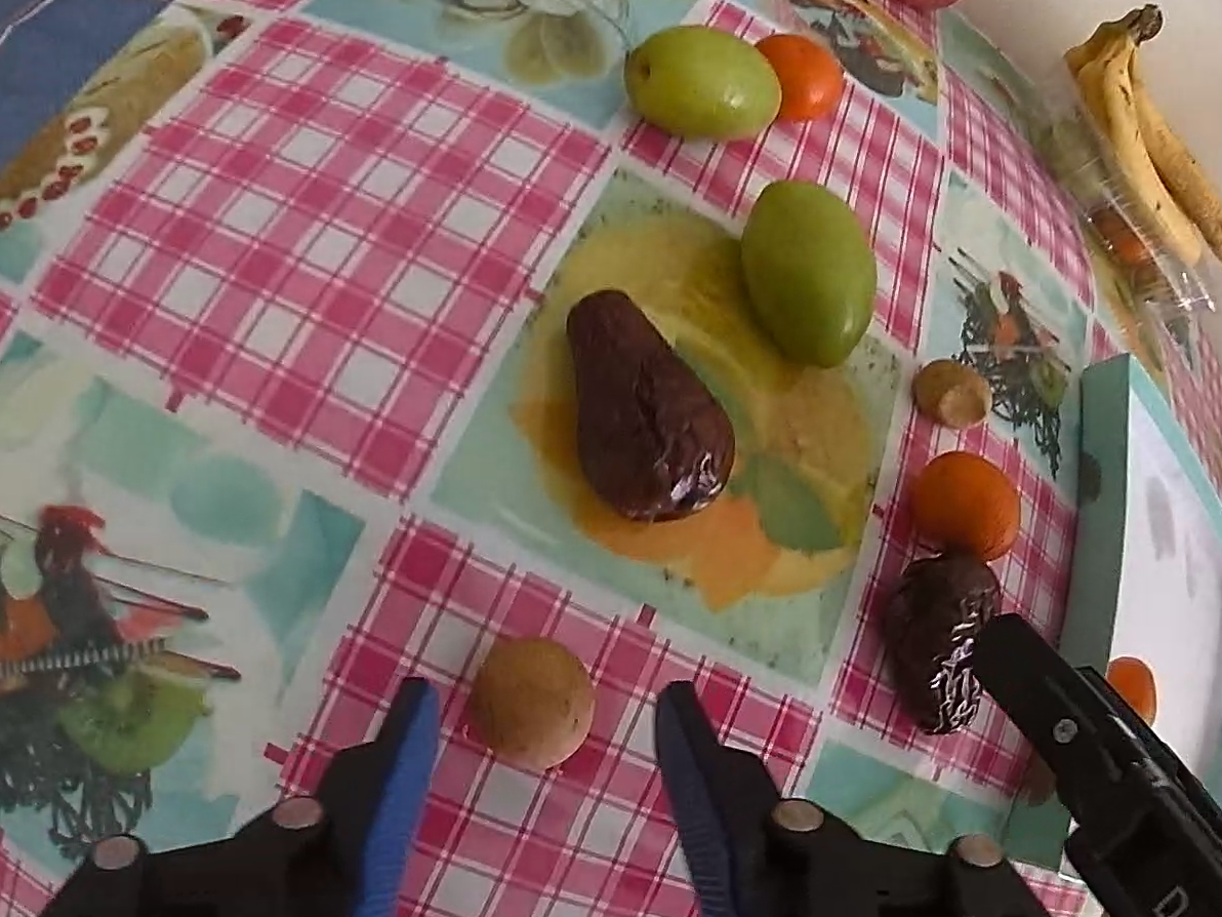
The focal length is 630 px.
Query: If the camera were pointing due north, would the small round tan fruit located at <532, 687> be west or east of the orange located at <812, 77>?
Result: West
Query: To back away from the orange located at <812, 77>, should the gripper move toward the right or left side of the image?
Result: Left
